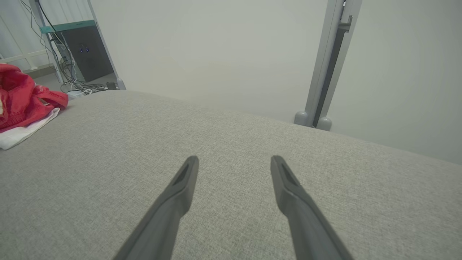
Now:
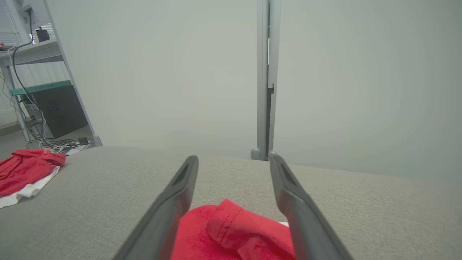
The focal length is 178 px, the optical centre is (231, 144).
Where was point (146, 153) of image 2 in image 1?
[164, 102]
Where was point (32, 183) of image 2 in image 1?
[25, 126]
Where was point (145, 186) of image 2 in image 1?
[153, 148]
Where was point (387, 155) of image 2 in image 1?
out of view
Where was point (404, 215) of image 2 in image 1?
out of view
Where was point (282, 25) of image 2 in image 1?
out of view
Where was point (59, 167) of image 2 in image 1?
[59, 110]
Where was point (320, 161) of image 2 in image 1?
[390, 140]
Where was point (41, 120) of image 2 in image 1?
[72, 61]
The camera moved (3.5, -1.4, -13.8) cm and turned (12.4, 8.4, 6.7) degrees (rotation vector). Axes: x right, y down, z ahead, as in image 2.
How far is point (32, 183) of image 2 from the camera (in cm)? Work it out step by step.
Match in image 1: (25, 126)
Lens distortion: too large to triangulate
Depth by eye ≈ 39.0 cm
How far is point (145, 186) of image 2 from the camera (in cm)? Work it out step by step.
Match in image 1: (153, 148)
Lens distortion: small
With the camera's turn undone = (153, 148) rotated by (-12.4, -8.4, -6.7) degrees = (119, 201)
Shift in x = 119 - 145 = -26 px
Pixels from centre = 119 - 231 = -112 px
Depth = (focal length · move right - pixels from centre · move ahead) / shift = (178 · 3.5 - (-112) · (-13.8)) / (-26) = (623 - 1545.6) / (-26) = -922.6 / (-26) = 35.5 cm
